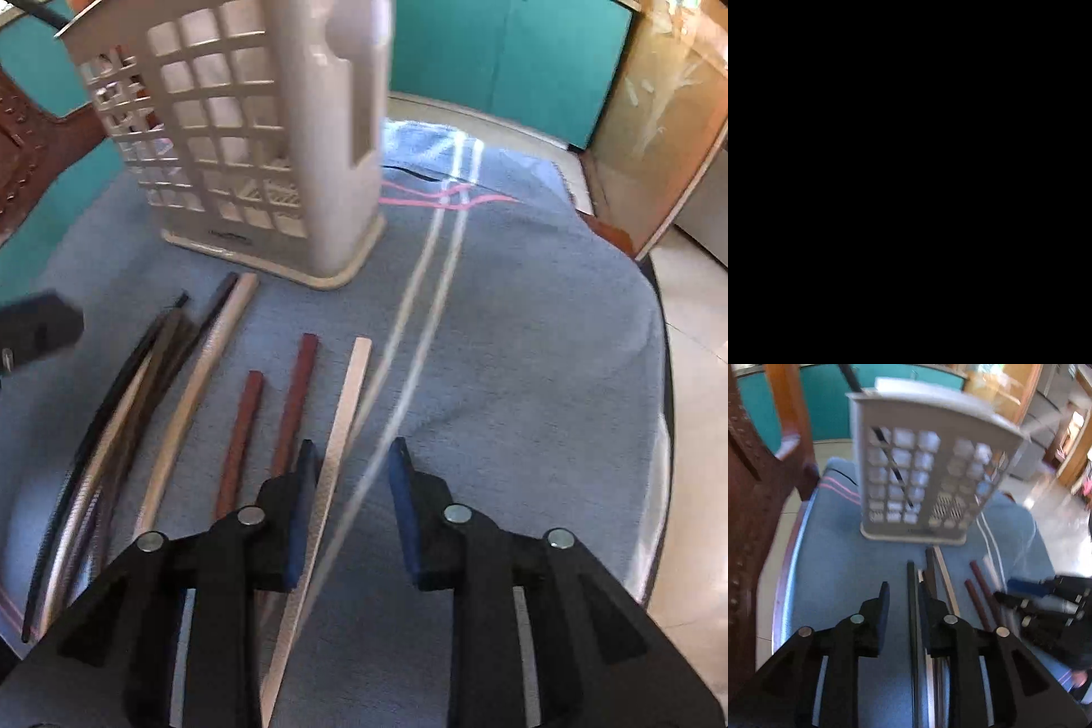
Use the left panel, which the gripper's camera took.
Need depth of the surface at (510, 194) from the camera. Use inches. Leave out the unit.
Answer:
7
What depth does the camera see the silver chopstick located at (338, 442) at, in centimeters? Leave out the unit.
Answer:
13
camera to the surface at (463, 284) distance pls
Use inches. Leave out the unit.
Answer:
6
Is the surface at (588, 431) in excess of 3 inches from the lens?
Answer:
yes
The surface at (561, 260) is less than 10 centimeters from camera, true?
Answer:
no
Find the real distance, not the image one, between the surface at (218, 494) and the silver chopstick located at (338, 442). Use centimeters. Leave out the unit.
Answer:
5
